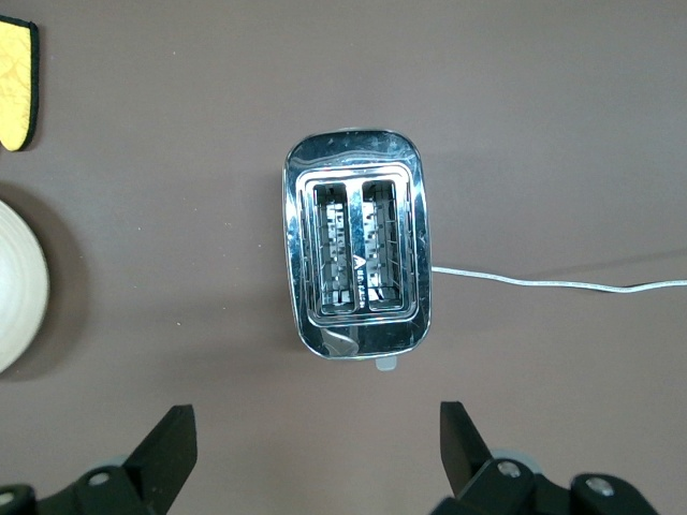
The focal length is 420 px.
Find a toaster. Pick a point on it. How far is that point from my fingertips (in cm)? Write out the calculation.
Where the fingertips would meet: at (318, 410), depth ≈ 16.4 cm
Toaster: at (356, 248), depth ≈ 44.4 cm
Ahead = object depth - fingertip depth = 44.4 - 16.4 = 28.0 cm
Right of the fingertips ≈ 2.2 cm
Down from the fingertips ≈ -7.1 cm
Straight-line distance = √(ahead² + right² + down²) = √(28.0² + 2.2² + (-7.1)²) = 29.0 cm
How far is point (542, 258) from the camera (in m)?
0.618
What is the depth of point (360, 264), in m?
0.446
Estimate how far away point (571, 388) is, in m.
0.634
